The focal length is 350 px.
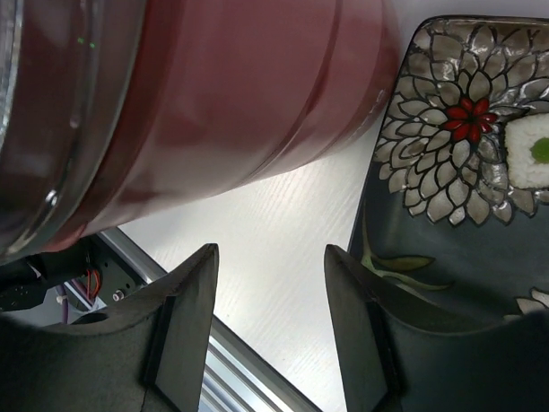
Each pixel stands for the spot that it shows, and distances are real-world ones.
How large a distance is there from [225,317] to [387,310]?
1.014 ft

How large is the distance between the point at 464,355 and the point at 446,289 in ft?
0.740

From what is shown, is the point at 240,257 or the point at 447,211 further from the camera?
the point at 240,257

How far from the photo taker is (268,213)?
12.37 inches

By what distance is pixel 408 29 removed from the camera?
0.768 feet

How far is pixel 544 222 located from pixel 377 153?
11.2 centimetres

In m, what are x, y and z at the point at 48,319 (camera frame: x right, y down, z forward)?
(-0.340, 0.172, 0.523)

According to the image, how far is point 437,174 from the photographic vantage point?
0.786ft

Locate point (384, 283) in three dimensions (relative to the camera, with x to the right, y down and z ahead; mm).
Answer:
(31, 22, 100)

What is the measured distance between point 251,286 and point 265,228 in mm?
64

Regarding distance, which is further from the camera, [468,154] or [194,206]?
[194,206]

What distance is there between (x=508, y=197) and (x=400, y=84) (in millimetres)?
101

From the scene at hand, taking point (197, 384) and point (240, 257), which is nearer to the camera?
point (197, 384)

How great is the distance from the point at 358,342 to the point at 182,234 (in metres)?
0.298

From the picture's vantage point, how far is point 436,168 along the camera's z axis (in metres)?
0.239

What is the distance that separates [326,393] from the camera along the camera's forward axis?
0.328 m

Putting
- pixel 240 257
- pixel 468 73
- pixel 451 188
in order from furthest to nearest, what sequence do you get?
pixel 240 257
pixel 451 188
pixel 468 73

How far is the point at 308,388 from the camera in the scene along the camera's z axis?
1.106ft

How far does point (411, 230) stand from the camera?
0.829 feet

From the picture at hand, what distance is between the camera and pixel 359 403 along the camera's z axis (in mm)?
94

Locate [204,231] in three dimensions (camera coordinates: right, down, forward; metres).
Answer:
(-0.071, 0.025, 0.353)

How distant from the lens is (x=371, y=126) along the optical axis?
0.829 ft

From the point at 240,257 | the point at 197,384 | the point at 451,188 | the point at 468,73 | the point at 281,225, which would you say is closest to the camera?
the point at 197,384
